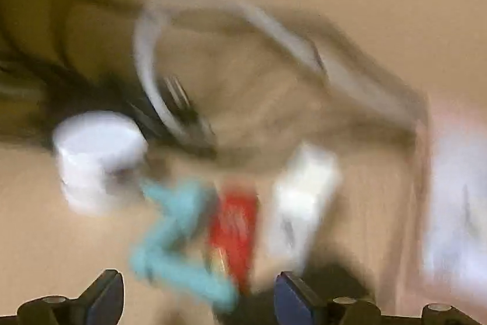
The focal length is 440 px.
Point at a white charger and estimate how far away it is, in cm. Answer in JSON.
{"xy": [300, 197], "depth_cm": 21.0}
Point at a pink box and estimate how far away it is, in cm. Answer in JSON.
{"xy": [481, 208], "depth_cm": 25.3}
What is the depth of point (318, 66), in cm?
32.4
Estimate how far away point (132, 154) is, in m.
0.236
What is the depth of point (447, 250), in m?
0.217
